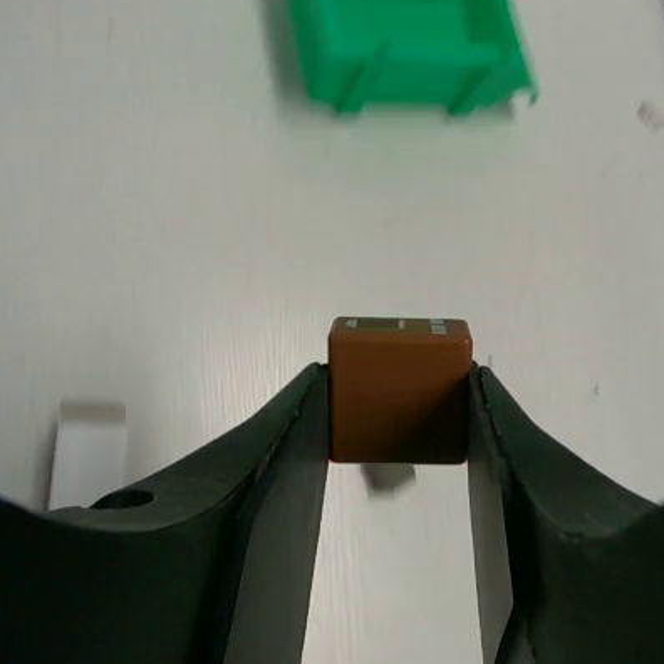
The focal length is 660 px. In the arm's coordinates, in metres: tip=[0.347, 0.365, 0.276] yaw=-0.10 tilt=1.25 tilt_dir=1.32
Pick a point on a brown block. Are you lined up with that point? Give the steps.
Brown block: at (401, 394)
Where the gripper would land if lowered straight down: (400, 381)
Offset right in the image ≈ -0.005 m
Offset up in the image ≈ -0.004 m
Image right, in the arm's axes = (cos(yaw), sin(yaw)) = (cos(-0.10), sin(-0.10)) = (0.995, -0.100)
Image up, in the arm's axes = (-sin(yaw), cos(yaw)) = (0.100, 0.995)
Move = offset right · image right + offset up · image up = -0.005 · (0.995, -0.100) + (-0.004) · (0.100, 0.995) = (-0.005, -0.003) m
Target = tip + move = (0.347, 0.365) + (-0.005, -0.003) = (0.342, 0.362) m
Distance to move = √((-0.005)² + (-0.003)²) = 0.006 m
Lined up (within 0.02 m)? 0.006 < 0.02, so yes
